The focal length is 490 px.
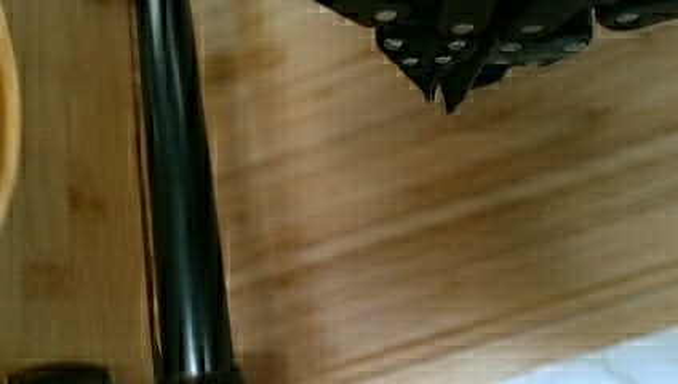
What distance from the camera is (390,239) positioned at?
0.748ft

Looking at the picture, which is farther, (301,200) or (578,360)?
(301,200)

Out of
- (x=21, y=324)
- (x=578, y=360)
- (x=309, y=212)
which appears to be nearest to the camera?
(x=21, y=324)

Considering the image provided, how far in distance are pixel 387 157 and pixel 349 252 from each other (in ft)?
0.16

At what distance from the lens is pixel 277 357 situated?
223mm

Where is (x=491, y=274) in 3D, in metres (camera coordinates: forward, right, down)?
(0.216, 0.063, 0.038)

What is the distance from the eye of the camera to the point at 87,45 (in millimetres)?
234

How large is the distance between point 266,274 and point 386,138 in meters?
0.09

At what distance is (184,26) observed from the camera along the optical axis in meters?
0.20

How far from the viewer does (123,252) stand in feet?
0.73

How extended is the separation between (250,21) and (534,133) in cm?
16.4

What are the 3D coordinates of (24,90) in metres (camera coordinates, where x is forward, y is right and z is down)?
(0.186, -0.121, -0.036)

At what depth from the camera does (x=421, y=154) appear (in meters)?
0.24

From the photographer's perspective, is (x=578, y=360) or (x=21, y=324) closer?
(x=21, y=324)

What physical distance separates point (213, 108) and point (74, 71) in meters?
0.07

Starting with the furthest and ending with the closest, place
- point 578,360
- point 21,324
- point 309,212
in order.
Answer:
point 309,212, point 578,360, point 21,324

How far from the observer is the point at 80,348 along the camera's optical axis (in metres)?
0.18

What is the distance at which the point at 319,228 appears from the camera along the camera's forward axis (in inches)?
9.29

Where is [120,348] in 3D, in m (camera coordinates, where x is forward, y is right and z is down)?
(0.202, -0.092, 0.066)

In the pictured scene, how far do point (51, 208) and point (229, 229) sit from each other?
0.08 m

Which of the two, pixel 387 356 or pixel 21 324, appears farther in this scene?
pixel 387 356

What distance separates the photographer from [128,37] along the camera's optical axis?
0.28 meters

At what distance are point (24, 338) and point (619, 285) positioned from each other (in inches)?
8.72
